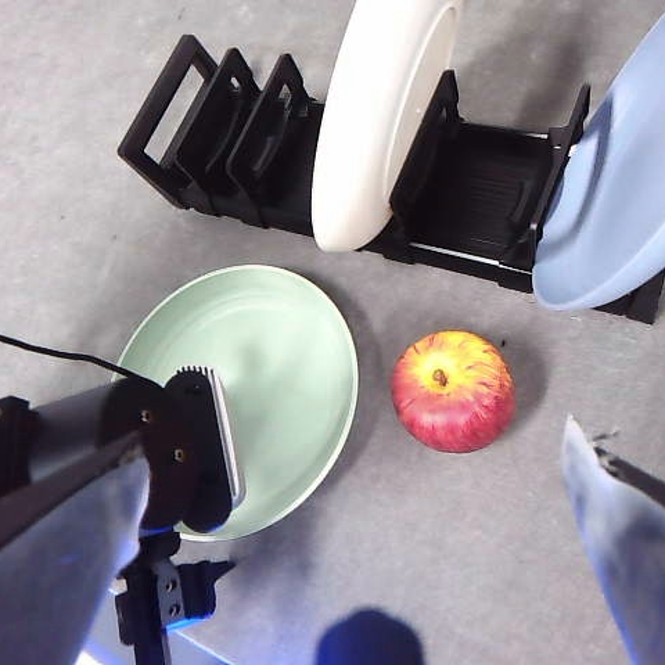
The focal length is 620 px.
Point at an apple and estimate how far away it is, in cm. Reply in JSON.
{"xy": [450, 391], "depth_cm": 35.4}
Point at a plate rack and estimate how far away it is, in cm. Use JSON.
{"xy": [474, 180], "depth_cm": 46.6}
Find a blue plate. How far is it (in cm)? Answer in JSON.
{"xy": [661, 153], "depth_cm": 34.9}
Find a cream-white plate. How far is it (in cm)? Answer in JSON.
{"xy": [384, 119], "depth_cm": 31.5}
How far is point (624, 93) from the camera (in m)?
0.403
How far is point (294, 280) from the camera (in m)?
0.463
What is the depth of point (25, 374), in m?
0.543
